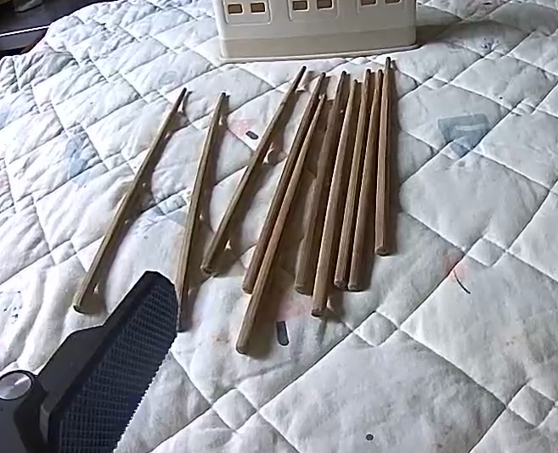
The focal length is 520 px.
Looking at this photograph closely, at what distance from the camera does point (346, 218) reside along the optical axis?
293 millimetres

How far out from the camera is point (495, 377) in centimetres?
20.9

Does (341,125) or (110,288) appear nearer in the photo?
(110,288)

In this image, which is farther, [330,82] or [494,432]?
[330,82]

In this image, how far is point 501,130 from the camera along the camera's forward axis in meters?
0.340

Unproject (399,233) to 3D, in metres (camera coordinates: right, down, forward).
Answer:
(0.066, 0.005, 0.285)

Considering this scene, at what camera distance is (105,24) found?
2.074 ft

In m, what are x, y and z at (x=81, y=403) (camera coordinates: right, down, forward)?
(-0.034, 0.030, 0.080)

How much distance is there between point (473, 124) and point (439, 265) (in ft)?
0.461

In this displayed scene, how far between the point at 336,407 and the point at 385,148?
184mm

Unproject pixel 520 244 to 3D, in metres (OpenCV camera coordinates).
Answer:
(0.128, 0.013, 0.261)

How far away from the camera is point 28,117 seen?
1.519 feet

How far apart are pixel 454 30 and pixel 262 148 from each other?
0.862 feet

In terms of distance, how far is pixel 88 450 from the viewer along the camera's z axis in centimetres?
8.0

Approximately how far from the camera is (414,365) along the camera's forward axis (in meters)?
0.222

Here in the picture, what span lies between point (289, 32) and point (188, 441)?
0.362 metres

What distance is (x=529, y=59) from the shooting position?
1.350 feet

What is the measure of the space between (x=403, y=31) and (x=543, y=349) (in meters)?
0.331

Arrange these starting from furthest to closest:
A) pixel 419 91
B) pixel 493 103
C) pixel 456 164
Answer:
1. pixel 419 91
2. pixel 493 103
3. pixel 456 164

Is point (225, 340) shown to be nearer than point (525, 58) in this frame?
Yes

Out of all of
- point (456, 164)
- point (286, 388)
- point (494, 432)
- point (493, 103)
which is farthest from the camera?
point (493, 103)

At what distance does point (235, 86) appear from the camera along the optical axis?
43.8 centimetres

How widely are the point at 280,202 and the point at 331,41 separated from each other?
21.2 centimetres
